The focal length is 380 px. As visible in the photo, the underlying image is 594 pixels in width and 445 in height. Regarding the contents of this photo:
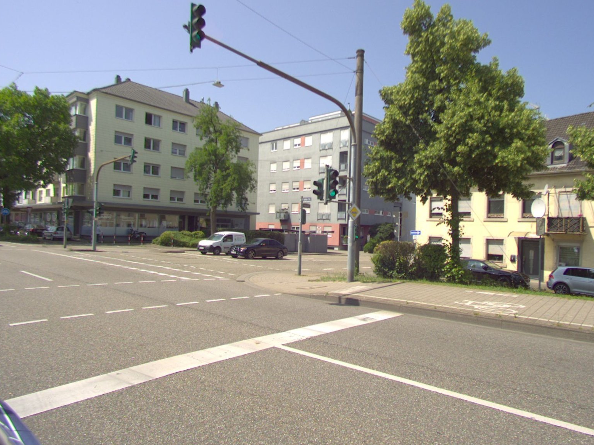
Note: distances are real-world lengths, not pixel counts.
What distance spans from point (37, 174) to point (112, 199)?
7.81 m

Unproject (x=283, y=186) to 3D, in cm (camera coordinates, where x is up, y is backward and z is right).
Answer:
(618, -6765, -222)

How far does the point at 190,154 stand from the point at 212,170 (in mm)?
4943

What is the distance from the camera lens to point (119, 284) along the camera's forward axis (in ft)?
36.9

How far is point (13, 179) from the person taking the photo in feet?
109

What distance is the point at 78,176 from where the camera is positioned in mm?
42025

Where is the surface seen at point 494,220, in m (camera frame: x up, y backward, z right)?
(0.12, -24.44, 12.77)

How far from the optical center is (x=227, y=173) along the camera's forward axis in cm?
3908

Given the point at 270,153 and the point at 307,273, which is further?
the point at 270,153

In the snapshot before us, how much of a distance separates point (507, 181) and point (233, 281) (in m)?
12.5

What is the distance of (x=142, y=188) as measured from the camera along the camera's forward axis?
4473 centimetres

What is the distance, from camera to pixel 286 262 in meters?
28.0

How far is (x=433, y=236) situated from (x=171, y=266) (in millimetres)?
18507

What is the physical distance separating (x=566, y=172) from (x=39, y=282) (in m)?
25.1

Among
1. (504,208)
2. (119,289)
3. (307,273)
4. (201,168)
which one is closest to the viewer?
(119,289)

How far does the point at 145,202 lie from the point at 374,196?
35.3 meters

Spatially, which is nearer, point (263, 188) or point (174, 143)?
point (174, 143)

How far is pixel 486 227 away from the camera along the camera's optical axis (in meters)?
24.8

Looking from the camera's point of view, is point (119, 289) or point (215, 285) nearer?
point (119, 289)

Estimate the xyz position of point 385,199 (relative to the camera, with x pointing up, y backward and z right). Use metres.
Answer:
(0.99, -17.09, 3.97)

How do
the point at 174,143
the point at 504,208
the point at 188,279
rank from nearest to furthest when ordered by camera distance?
the point at 188,279
the point at 504,208
the point at 174,143

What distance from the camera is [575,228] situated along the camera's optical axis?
2030 cm

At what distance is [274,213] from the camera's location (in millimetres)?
68930
